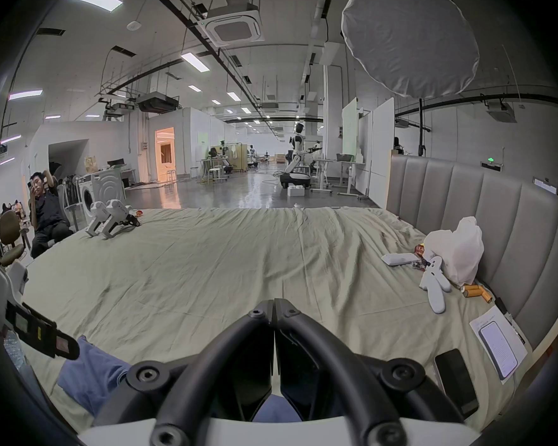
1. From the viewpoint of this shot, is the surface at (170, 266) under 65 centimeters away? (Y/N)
Y
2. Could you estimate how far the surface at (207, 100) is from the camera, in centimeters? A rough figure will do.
602 centimeters
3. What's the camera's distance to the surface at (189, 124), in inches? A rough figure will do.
223 inches
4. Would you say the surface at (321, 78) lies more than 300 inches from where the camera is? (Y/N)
N
